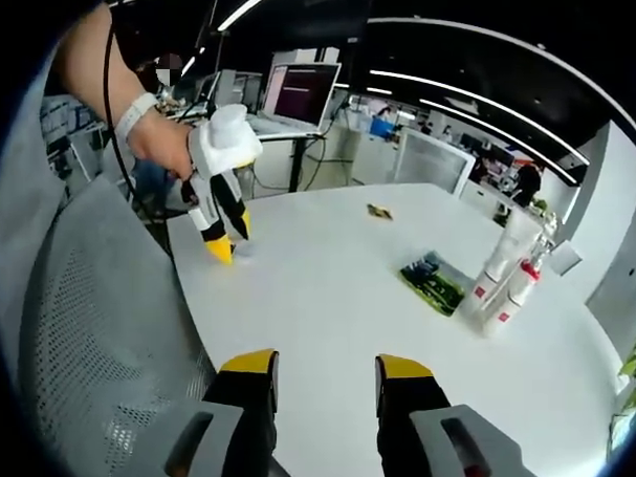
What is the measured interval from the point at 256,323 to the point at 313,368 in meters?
0.080

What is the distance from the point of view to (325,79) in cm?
54.9

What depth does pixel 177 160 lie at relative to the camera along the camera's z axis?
20.5 cm

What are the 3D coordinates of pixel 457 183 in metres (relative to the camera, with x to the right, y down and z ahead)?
(0.759, -0.313, 1.021)

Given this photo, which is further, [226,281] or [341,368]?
[226,281]

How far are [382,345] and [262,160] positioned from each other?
1.737 metres

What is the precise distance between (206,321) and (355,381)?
172 mm

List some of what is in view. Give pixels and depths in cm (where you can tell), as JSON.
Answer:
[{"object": "grey mesh chair", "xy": [93, 337]}, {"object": "laptop", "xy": [298, 95], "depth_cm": 63.4}]

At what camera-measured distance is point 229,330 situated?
0.211 m

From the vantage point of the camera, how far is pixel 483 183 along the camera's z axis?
202.1 cm

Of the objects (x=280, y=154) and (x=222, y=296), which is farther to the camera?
(x=280, y=154)

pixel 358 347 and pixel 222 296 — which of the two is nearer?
pixel 358 347

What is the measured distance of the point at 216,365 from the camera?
17.4 centimetres

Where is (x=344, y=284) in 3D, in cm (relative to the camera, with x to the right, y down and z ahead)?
(3.7, 6.4, 30.4)

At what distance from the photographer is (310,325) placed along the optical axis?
0.781 feet

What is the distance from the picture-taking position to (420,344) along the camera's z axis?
23.3cm

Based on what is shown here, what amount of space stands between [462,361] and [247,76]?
18.597ft

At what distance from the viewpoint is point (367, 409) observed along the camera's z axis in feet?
0.528
